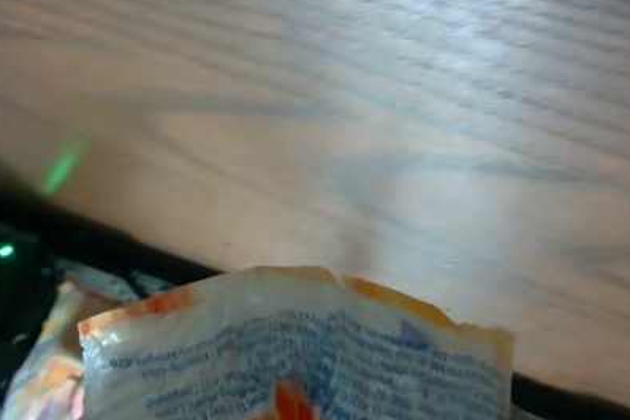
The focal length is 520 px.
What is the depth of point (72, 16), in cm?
18.4
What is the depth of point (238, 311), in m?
0.074
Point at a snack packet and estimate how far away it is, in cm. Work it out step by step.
Pixel: (292, 390)
Edge pixels: (86, 388), (508, 388)
Size in the image = 508 − 86 = 422 px
Actual size ≈ 5.9 cm
Distance = focal length × actual size ÷ size in the image = 520 × 5.9 ÷ 422 = 7.3 cm
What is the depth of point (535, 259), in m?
0.206
